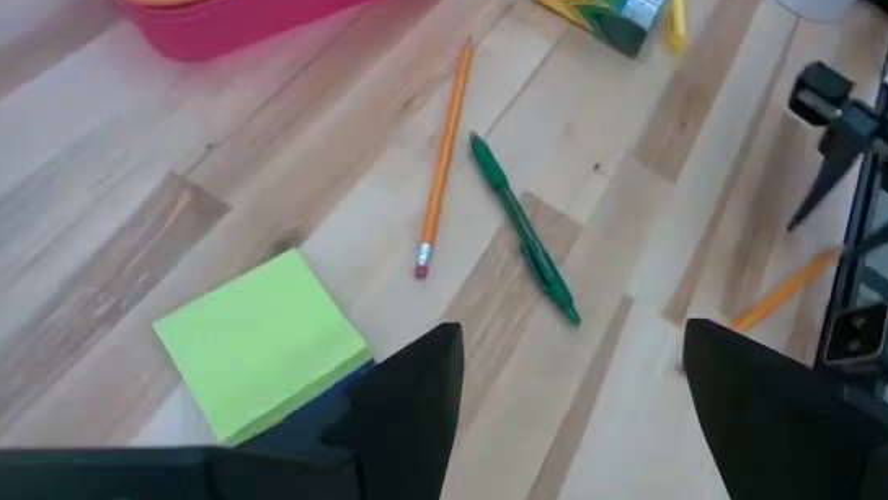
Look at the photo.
Operator: The orange pencil at (436, 198), left of the hand or right of it?
Robot: Left
Operator: Is the gripper going to be short of the orange pencil at (436, 198) even after moving 10 centimetres in the direction it points? Write 1 for yes and 0 for no.
Robot: 1
Operator: How far is the pen at (537, 257) from the end effector fingertips in cm? Round it. Write numbers in words.
Robot: Twenty-two centimetres
